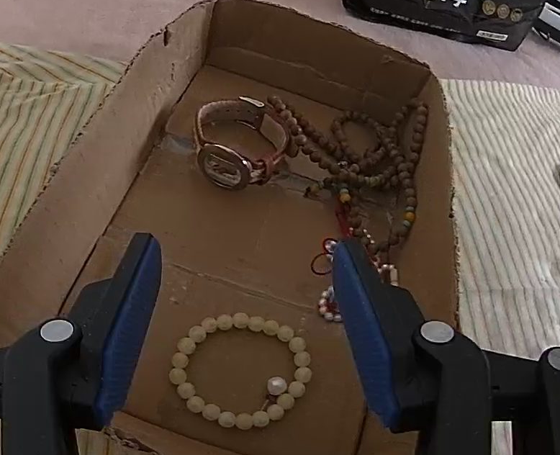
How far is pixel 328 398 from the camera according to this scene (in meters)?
0.202

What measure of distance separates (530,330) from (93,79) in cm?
33.8

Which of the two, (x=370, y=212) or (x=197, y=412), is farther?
(x=370, y=212)

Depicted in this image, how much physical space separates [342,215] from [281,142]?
0.057 meters

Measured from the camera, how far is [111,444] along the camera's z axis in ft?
0.567

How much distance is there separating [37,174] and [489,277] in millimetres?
283

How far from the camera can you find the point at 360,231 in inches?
10.10

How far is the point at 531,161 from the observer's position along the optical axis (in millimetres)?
340

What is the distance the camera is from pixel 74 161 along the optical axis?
175 millimetres

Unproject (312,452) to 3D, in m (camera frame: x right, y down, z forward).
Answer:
(0.017, 0.105, 0.187)

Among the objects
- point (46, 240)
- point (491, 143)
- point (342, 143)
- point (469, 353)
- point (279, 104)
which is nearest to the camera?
point (469, 353)

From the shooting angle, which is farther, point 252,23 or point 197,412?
point 252,23

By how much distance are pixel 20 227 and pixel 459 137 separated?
0.313m

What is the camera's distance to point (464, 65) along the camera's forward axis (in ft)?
1.322

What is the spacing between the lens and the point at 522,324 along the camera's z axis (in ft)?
0.820

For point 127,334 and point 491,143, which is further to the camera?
point 491,143

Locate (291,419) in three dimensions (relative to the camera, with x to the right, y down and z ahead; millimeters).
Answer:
(7, 90, 193)

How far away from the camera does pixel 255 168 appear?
0.243m

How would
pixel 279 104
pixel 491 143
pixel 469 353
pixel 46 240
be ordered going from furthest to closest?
pixel 491 143 → pixel 279 104 → pixel 46 240 → pixel 469 353

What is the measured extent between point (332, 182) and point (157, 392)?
155 mm

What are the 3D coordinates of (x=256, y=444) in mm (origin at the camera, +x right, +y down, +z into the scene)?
(-8, 99, 184)

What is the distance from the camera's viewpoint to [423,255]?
21.9 cm

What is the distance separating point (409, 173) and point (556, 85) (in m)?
0.331
